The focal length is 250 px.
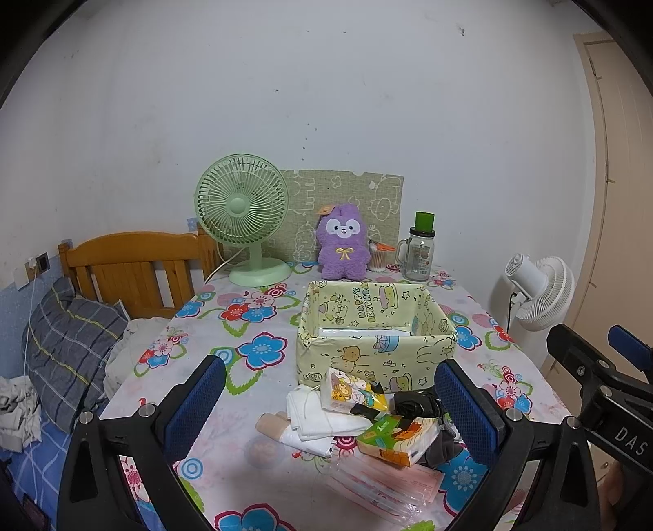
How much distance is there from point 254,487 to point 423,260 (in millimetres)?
624

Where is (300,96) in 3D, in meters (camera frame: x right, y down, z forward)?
(-0.083, -0.548, 0.574)

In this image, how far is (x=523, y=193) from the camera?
68.6 cm

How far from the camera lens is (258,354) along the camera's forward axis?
15.11 inches

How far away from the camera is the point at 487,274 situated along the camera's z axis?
2.692 feet

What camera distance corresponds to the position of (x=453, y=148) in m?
0.639

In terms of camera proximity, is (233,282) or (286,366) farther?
(233,282)

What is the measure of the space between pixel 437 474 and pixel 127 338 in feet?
2.804

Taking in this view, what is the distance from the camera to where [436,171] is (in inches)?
26.57

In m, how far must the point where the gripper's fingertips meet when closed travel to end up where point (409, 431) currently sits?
0.158

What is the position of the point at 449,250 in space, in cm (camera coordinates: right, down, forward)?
(41.1, -11.7, 78.2)

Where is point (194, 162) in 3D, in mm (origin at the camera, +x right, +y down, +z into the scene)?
(-420, -385, 636)

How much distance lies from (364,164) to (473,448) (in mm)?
735

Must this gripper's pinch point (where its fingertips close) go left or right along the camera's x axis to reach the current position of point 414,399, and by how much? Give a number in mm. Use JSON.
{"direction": "right", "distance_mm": 95}

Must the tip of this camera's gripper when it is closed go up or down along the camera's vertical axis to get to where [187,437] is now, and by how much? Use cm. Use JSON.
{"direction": "down", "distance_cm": 1.8}

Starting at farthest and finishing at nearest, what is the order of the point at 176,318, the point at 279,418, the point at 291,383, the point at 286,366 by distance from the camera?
the point at 176,318 → the point at 286,366 → the point at 291,383 → the point at 279,418

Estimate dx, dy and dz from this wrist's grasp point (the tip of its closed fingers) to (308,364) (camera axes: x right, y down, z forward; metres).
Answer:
(-0.024, 0.057, 0.152)

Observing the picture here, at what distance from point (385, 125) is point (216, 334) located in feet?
2.295

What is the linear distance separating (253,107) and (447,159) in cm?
61.6

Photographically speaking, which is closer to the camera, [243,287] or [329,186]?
[243,287]

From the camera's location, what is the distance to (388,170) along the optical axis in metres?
0.677

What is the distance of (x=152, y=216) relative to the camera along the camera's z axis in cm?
69.1

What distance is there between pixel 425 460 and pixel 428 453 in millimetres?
10

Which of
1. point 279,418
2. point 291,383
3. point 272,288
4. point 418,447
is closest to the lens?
point 418,447

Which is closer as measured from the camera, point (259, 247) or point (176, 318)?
point (176, 318)

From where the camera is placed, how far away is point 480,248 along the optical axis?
77.8 cm

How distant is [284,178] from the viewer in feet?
2.237
